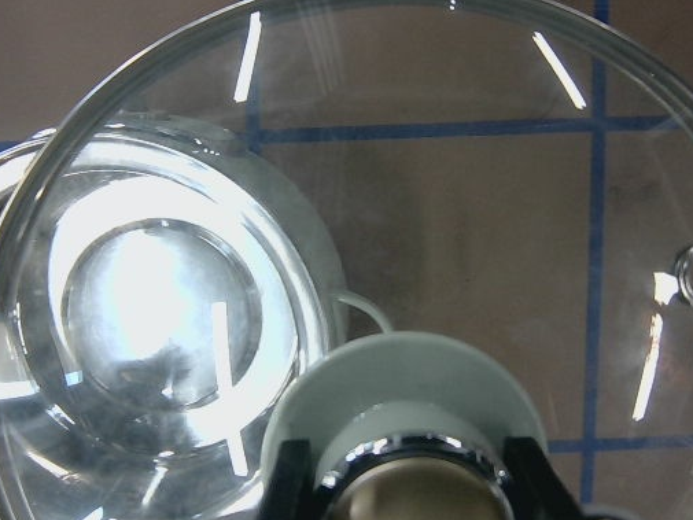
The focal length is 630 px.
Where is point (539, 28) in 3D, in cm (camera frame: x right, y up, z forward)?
(5.4, 6.4, 17.2)

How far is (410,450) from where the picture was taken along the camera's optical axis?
0.438 ft

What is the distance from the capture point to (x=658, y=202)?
413 millimetres

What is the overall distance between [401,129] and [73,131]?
0.949 ft

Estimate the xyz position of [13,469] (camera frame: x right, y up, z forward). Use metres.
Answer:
(-0.103, -0.065, 0.200)

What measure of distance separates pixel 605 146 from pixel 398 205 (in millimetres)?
150

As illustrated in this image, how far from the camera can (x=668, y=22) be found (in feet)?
1.380

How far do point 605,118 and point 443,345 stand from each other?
0.329 meters

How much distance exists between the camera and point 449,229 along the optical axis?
0.451 meters

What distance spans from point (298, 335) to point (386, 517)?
181 millimetres

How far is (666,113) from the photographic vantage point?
17.3cm

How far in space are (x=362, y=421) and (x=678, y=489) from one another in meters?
0.327

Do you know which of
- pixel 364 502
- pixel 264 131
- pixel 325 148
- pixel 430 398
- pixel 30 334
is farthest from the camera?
pixel 325 148

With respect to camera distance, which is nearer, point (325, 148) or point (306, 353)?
point (306, 353)

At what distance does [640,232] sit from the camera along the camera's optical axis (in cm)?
42.6

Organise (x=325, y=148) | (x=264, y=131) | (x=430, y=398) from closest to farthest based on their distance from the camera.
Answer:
(x=430, y=398) → (x=264, y=131) → (x=325, y=148)

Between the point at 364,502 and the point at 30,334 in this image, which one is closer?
the point at 364,502

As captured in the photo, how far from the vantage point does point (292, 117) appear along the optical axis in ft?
1.310

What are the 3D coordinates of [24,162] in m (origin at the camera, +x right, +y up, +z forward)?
(-0.166, 0.050, 0.328)

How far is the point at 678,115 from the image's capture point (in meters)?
0.171

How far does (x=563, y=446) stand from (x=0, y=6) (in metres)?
0.512

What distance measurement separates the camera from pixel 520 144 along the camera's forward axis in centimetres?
43.8

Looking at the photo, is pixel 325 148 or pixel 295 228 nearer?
pixel 295 228
